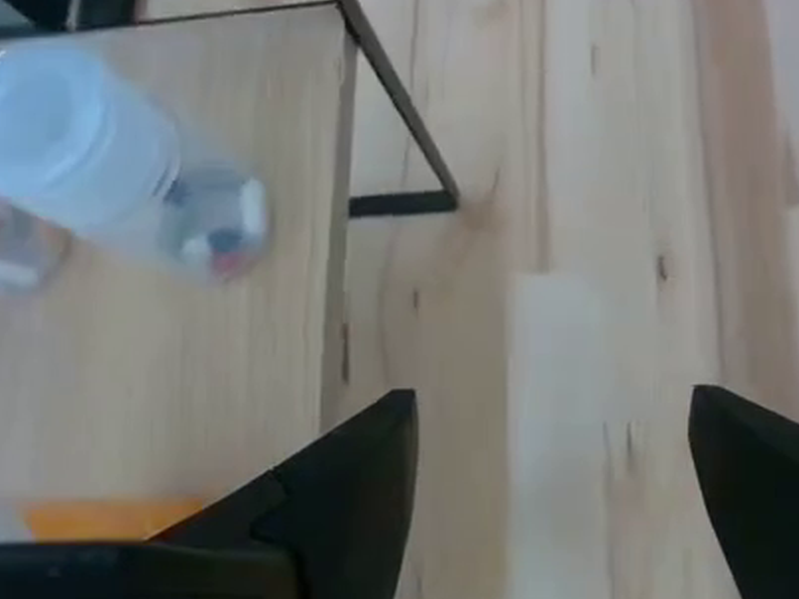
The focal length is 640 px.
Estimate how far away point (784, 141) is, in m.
0.309
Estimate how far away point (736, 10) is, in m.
0.329
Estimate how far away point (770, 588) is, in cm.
8.1
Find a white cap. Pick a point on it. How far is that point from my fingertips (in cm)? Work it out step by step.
Where the fingertips would meet: pixel (553, 419), depth: about 11.0 cm
White cap: pixel (62, 141), depth: about 11.8 cm
Forward = object depth - fingertip depth = 11.8 - 11.0 = 0.8 cm
Right of the fingertips: about -9.1 cm
Down from the fingertips: about -5.0 cm
Straight-line distance = sqrt(forward^2 + right^2 + down^2) = sqrt(0.8^2 + (-9.1)^2 + (-5.0)^2) = 10.4 cm
